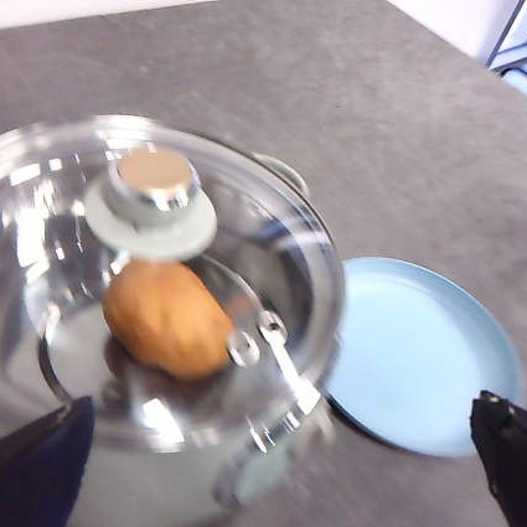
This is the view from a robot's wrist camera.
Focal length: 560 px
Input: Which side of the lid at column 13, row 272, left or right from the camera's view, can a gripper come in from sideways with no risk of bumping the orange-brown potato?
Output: Left
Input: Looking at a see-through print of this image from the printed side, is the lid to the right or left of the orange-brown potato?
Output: Left
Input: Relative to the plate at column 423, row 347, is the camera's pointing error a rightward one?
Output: No
